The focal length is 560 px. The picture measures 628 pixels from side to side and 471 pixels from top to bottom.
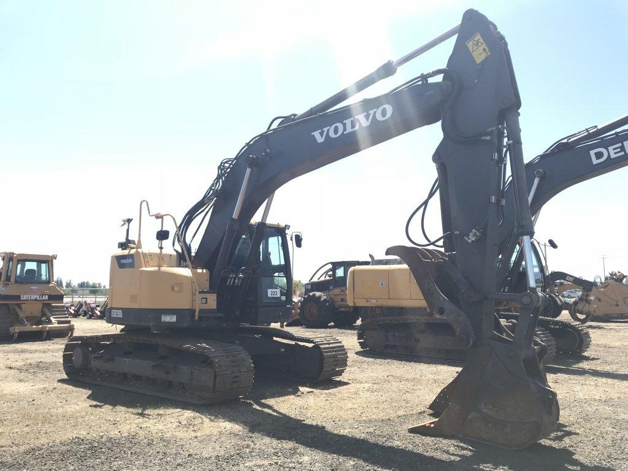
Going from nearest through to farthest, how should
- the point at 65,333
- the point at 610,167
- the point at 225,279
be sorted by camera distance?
the point at 225,279 → the point at 610,167 → the point at 65,333

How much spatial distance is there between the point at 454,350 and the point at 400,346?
1439mm

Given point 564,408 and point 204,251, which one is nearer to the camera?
point 564,408

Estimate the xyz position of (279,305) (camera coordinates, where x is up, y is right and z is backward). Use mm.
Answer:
(-1193, -594, -9633)

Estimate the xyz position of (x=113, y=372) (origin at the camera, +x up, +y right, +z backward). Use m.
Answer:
(-2.40, -3.52, -9.84)

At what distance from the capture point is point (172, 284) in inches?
351

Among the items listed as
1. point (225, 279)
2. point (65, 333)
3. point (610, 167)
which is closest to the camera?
point (225, 279)

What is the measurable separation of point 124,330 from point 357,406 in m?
4.88

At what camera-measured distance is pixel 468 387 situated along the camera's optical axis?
5.79 metres

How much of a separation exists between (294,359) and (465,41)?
5887 mm

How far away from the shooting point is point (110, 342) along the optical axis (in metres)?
10.2

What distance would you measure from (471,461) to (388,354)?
8549mm

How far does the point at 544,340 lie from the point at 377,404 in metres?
5.75

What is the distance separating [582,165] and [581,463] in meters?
8.00

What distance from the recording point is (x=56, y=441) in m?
6.19

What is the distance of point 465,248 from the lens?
6.43 m

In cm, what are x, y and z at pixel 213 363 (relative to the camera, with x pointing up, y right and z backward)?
(-180, -142, -791)

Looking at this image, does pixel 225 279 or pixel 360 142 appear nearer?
pixel 360 142

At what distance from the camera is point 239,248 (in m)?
9.49

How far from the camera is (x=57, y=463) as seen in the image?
18.0ft

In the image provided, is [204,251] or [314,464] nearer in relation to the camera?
[314,464]

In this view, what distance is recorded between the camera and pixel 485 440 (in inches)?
219

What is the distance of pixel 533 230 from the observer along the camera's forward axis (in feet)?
19.7
